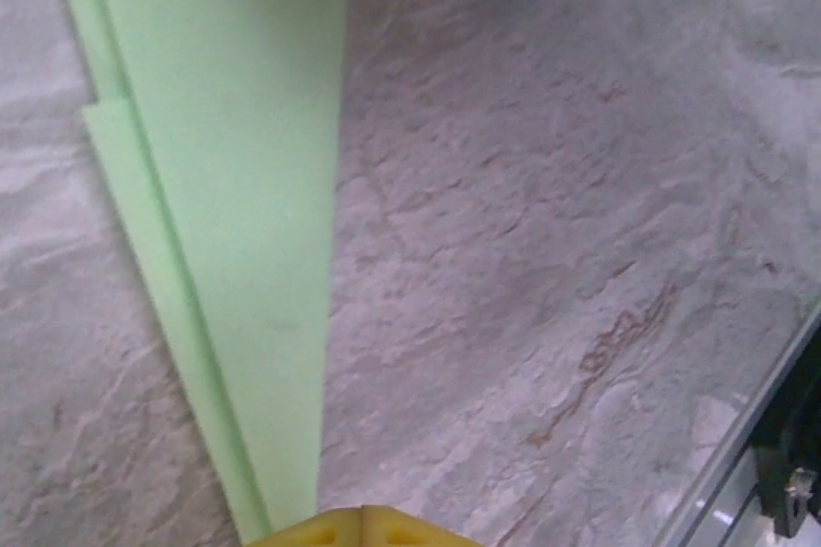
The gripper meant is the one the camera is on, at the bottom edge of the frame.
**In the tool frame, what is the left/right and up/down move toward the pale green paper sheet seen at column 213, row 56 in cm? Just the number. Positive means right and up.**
(-2.2, +7.0)

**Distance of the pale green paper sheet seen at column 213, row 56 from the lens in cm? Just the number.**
8.7

